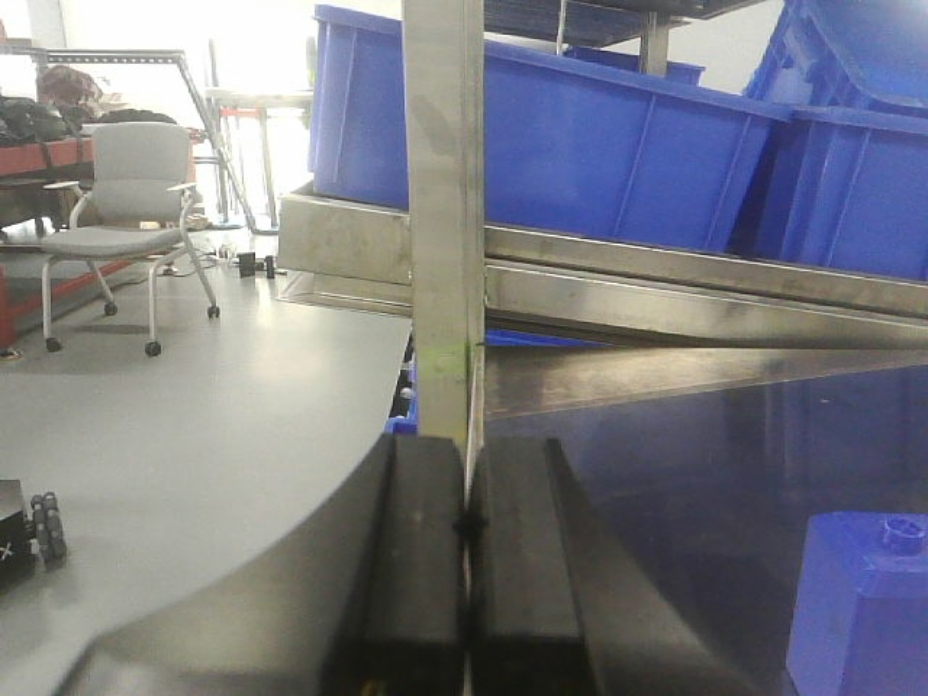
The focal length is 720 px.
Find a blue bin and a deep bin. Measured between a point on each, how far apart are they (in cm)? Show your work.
Blue bin: pixel (603, 152), depth: about 69.7 cm
Deep bin: pixel (846, 206), depth: about 66.5 cm
Offset across the image: about 22.3 cm
Depth offset = 69.7 - 66.5 = 3.2 cm
Distance = sqrt(offset across the image^2 + depth offset^2) = sqrt(22.3^2 + 3.2^2) = 22.5 cm
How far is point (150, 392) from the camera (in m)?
2.105
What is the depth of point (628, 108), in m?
0.684
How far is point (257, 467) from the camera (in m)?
1.684
